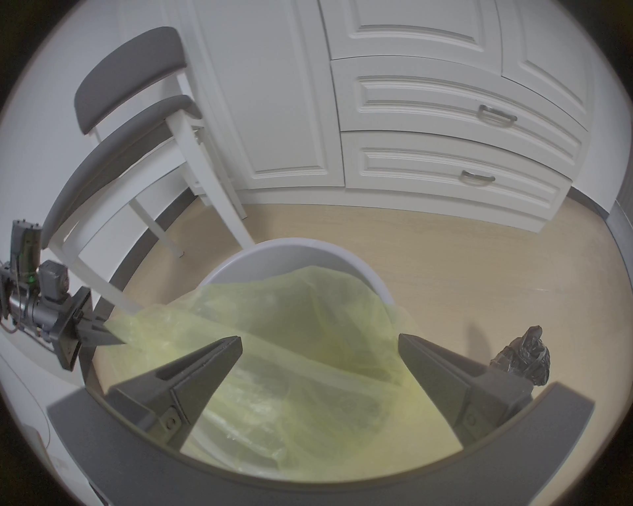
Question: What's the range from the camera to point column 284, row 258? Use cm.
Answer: Estimated at 21.0 cm.

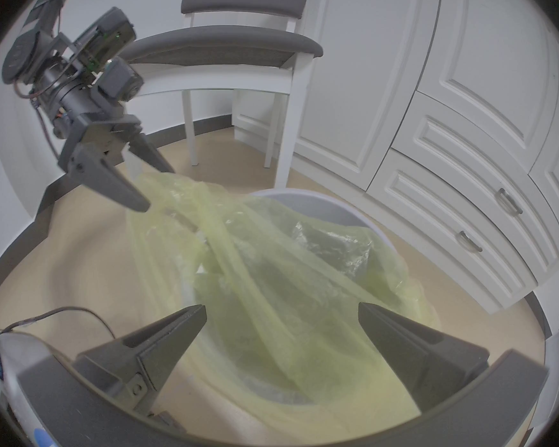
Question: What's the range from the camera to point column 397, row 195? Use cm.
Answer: Estimated at 47.8 cm.

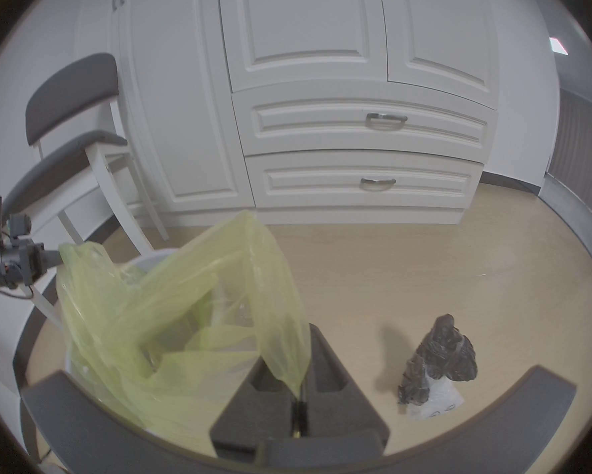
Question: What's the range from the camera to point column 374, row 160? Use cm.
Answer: Estimated at 44.1 cm.

